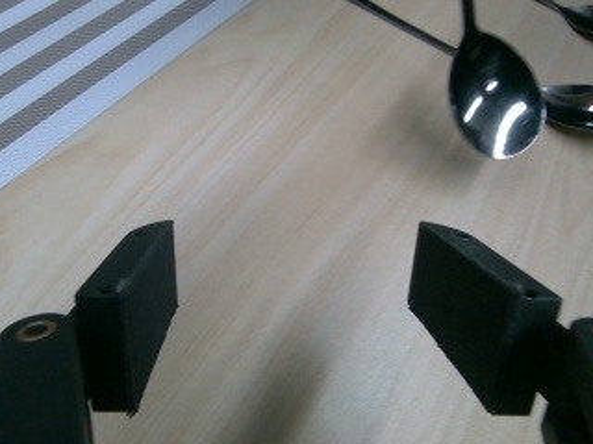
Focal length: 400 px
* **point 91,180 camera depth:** 151 millimeters
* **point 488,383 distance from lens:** 76 millimeters
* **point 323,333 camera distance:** 143 millimeters
